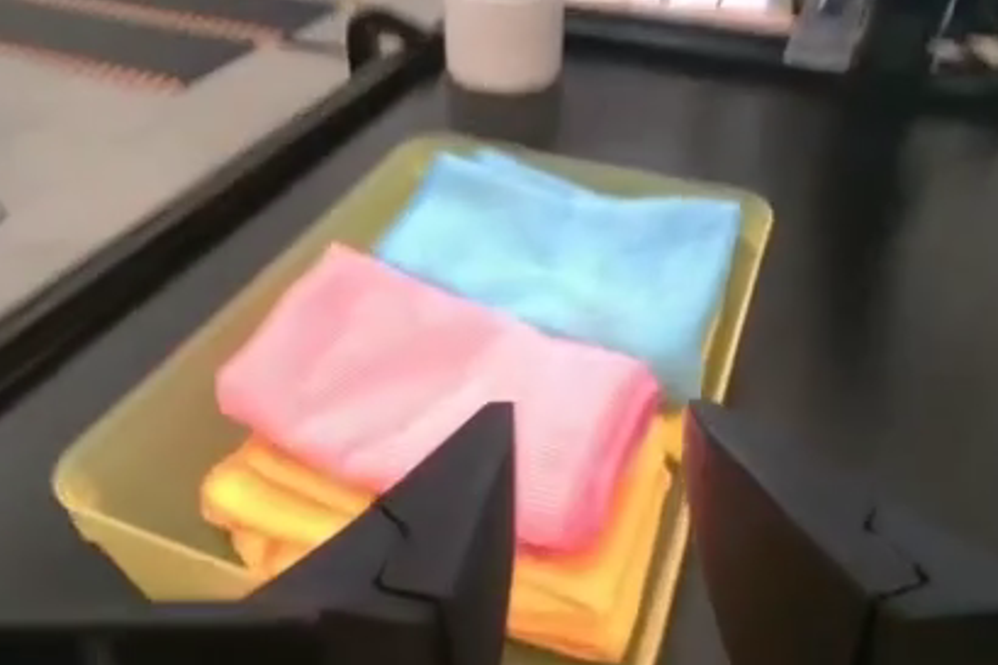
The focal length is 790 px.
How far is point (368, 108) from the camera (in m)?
0.586
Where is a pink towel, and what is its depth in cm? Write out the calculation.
Location: (376, 359)
Edges: (259, 330), (622, 472)
Span in the image = sqrt((622 - 259)**2 + (472 - 330)**2) = 390 px
Physical span ~ 14.0 cm
Depth = focal length * physical span / span in the image = 790 * 14.0 / 390 = 28.4 cm
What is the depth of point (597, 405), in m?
0.272
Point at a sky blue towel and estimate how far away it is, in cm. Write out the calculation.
Location: (604, 269)
Edges: (395, 223), (718, 304)
Span in the image = sqrt((718 - 395)**2 + (304 - 223)**2) = 333 px
Physical span ~ 14.7 cm
Depth = focal length * physical span / span in the image = 790 * 14.7 / 333 = 34.9 cm
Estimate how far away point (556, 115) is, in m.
0.578
